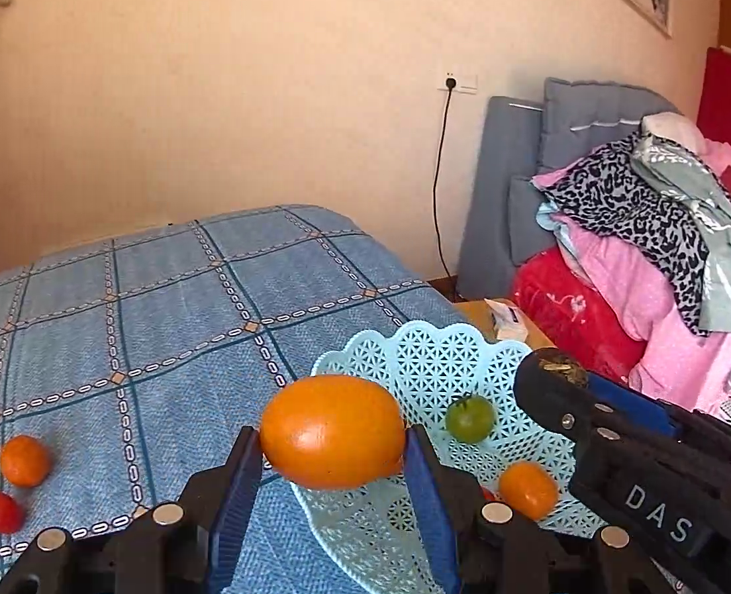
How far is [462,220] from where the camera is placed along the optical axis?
162.9 cm

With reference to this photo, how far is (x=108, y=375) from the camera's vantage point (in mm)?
289

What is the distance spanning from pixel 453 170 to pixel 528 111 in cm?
38.9

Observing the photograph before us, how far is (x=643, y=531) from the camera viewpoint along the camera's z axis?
0.068 meters

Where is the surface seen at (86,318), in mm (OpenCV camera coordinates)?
(-280, 17, 341)

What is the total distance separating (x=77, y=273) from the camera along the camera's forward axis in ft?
1.344

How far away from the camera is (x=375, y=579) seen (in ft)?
0.478

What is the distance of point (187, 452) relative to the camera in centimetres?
24.5

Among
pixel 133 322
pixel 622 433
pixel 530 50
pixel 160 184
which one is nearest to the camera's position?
pixel 622 433

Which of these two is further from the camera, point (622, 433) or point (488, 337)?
point (488, 337)

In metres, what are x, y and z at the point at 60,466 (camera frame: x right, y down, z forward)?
(-0.216, 0.117, 0.211)

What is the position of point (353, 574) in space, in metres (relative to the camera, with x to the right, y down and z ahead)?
(-0.003, 0.111, 0.136)

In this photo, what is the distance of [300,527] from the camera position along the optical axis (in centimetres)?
21.4

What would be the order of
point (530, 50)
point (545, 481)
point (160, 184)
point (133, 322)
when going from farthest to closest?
point (530, 50), point (160, 184), point (133, 322), point (545, 481)

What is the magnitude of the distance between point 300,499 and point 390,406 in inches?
3.51

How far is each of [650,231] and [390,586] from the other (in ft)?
4.098

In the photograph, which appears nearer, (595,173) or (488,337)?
(488,337)

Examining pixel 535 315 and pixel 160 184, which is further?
pixel 535 315

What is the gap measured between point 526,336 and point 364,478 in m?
1.076

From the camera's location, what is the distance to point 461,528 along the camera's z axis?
0.237 feet

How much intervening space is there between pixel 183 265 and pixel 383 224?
3.569 feet

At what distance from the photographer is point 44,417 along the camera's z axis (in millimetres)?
241

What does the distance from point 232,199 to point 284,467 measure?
115.5cm
